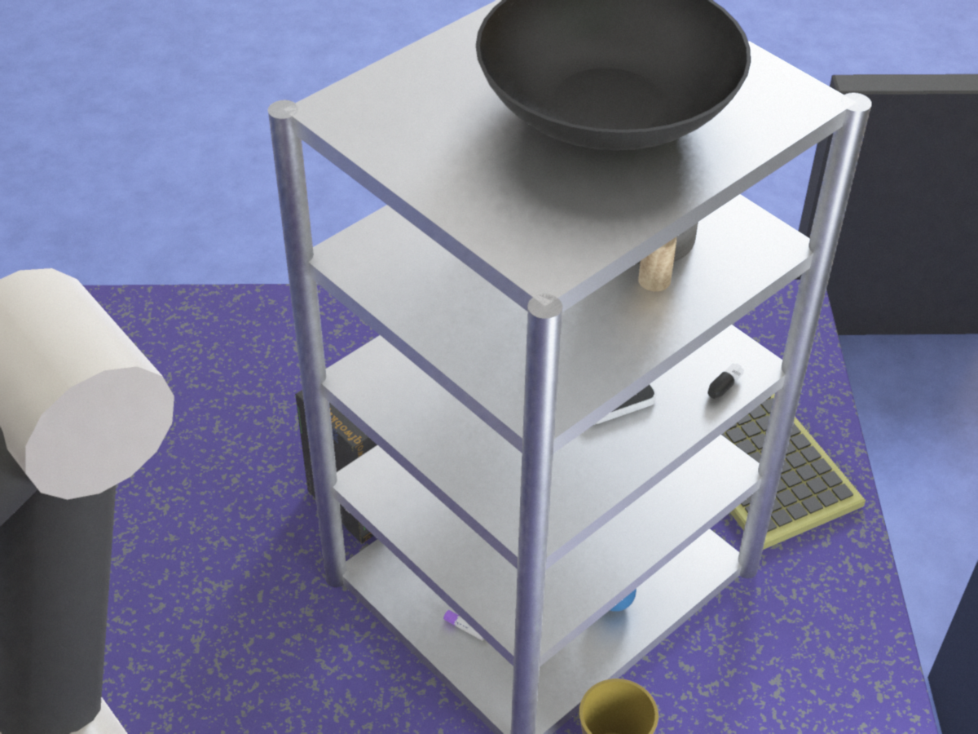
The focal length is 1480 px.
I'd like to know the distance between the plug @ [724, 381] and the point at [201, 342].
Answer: 2.3 ft
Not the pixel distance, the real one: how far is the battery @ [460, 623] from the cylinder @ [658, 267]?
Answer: 1.5 ft
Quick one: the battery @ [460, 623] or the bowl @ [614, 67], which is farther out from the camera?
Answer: The battery
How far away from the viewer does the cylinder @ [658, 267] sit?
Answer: 3.7 ft
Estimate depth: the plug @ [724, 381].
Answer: 4.1 ft
